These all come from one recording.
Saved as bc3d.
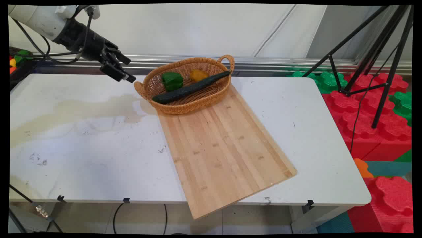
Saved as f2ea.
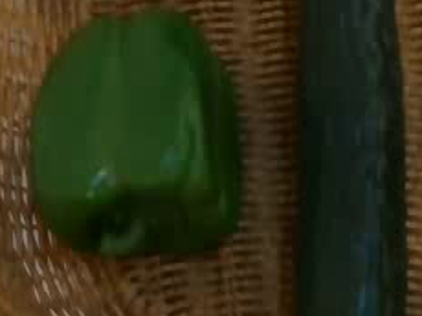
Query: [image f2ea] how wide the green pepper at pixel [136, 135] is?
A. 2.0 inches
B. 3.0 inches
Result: B
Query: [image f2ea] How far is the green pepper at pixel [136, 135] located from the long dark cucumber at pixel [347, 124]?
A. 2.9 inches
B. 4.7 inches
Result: A
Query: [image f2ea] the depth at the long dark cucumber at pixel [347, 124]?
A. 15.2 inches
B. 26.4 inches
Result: A
